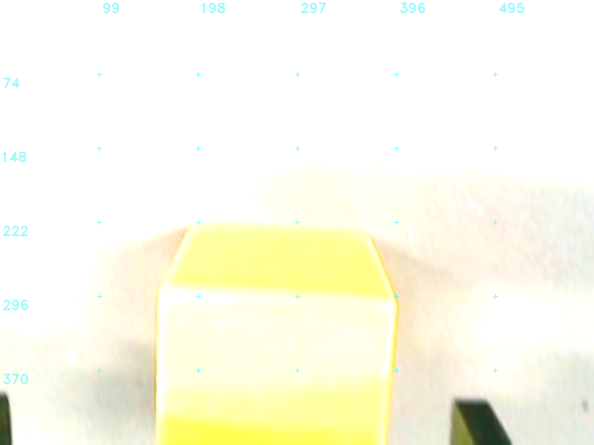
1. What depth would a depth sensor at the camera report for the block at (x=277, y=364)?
162mm
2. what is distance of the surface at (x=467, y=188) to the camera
201mm
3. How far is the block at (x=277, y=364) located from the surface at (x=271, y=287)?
16mm
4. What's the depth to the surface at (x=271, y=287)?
164mm
